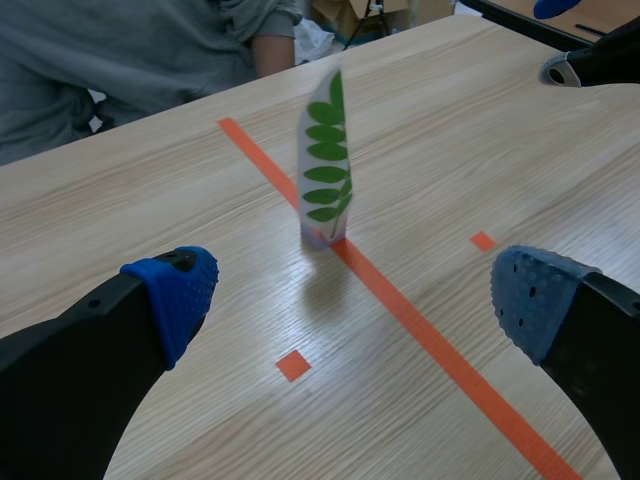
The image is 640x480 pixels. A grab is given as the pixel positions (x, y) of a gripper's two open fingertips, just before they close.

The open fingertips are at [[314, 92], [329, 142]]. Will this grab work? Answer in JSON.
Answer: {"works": true}

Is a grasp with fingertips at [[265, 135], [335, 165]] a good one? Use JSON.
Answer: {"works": false, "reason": "misses"}

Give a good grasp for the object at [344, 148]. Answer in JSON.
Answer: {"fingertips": [[291, 105], [357, 131]]}

